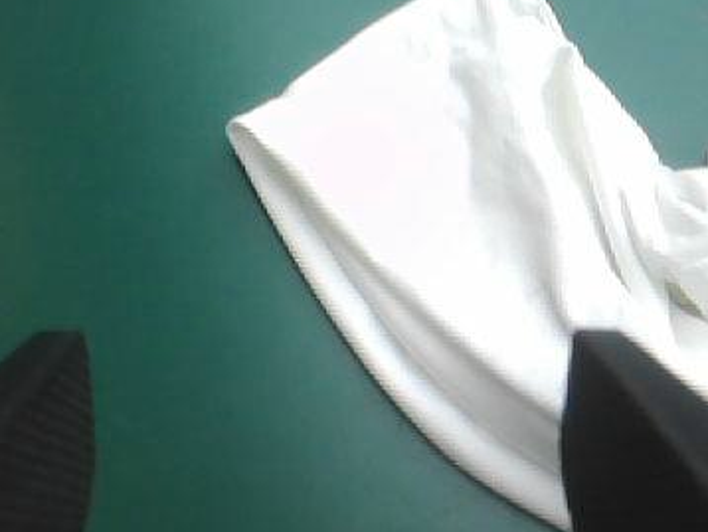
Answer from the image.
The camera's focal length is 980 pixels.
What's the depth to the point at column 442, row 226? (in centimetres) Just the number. 39.2
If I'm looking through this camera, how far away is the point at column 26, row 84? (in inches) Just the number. 16.6
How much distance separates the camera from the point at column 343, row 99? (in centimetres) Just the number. 41.0
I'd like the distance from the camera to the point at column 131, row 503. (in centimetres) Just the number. 36.6
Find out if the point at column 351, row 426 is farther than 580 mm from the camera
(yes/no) No.
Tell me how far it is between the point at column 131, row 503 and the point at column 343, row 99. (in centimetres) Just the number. 17.8
